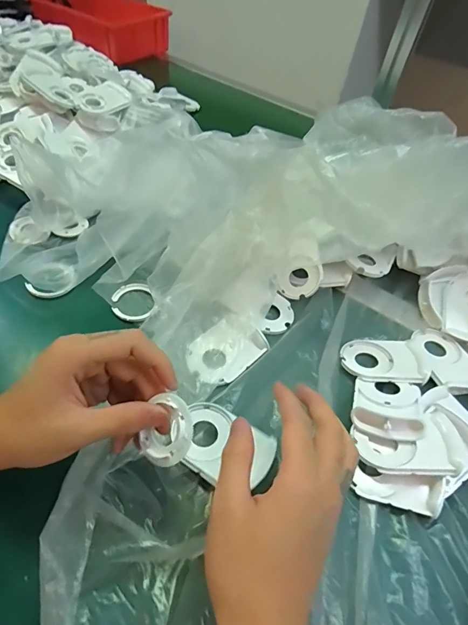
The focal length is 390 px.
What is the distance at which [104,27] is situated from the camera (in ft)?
2.862

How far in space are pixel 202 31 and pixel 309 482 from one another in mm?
1674

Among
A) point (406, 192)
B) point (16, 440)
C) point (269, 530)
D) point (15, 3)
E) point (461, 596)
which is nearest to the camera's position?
point (269, 530)

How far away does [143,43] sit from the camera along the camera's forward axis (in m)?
0.956

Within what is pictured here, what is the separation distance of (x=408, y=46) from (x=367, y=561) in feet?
2.706

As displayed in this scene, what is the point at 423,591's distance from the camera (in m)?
0.276

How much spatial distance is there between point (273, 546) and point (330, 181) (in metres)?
0.265

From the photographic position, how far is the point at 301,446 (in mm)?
233

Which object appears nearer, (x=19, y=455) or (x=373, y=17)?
(x=19, y=455)

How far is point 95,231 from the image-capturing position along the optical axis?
436mm

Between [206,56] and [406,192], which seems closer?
[406,192]

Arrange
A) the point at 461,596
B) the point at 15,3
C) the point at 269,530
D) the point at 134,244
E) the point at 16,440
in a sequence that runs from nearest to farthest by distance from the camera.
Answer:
the point at 269,530 < the point at 16,440 < the point at 461,596 < the point at 134,244 < the point at 15,3

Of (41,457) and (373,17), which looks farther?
(373,17)

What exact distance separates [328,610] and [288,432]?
12.1 centimetres

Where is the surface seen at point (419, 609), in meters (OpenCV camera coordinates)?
(0.128, 0.204, 0.268)

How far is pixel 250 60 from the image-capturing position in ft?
4.962

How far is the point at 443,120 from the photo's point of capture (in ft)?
1.410

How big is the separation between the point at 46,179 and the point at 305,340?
312mm

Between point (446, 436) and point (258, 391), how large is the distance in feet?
0.527

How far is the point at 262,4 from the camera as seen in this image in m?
1.374

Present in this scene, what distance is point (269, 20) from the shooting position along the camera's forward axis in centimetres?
141.2

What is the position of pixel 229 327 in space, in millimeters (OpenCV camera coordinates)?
(-5, 15, 392)

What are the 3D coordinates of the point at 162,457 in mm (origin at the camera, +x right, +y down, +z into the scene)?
(-44, 90, 242)
